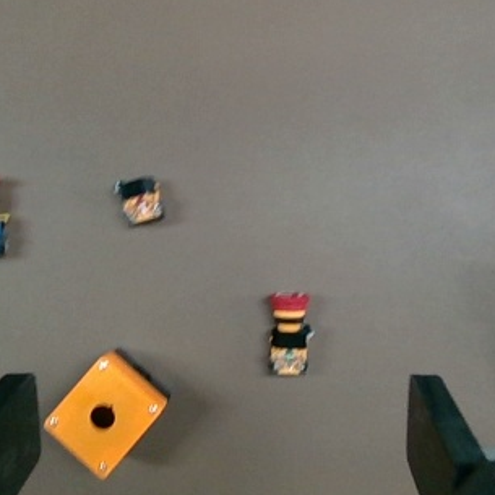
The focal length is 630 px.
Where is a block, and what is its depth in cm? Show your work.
Pixel: (117, 401)
Endpoints: (77, 385), (139, 440)
Apparent span = √((139 - 77)² + (440 - 385)²) = 83 px
Actual span ≈ 7.2 cm
Depth = focal length · actual span / apparent span = 630 · 7.2 / 83 = 54.7 cm
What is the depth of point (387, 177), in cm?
63.1
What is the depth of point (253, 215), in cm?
62.5
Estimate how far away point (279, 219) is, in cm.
62.5
